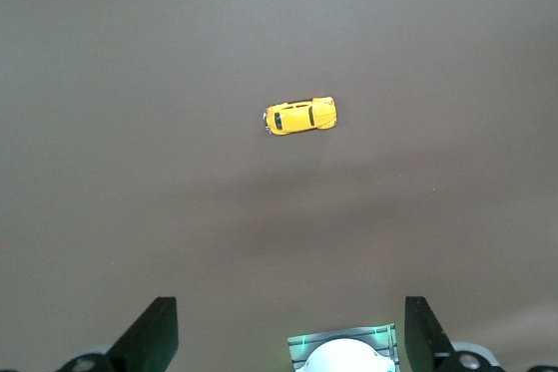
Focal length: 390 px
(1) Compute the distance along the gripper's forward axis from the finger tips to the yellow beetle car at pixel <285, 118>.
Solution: 0.414 m
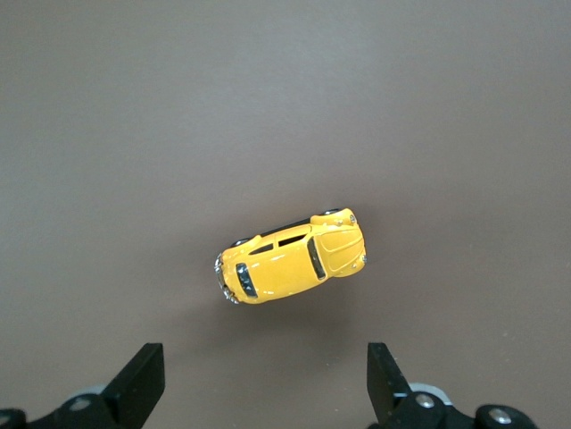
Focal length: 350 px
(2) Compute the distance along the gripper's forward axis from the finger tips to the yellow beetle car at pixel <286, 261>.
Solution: 0.069 m
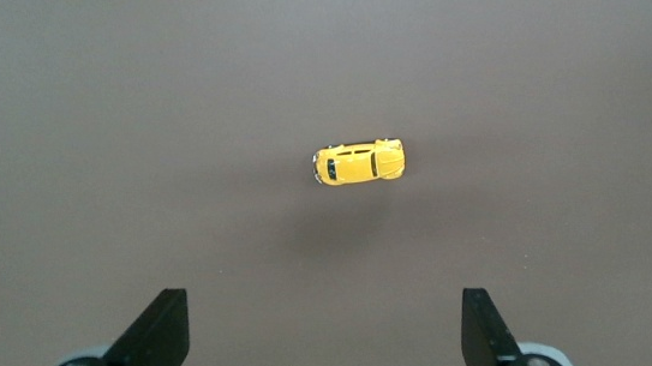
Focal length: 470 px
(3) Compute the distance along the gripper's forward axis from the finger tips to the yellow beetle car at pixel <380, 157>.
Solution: 0.385 m
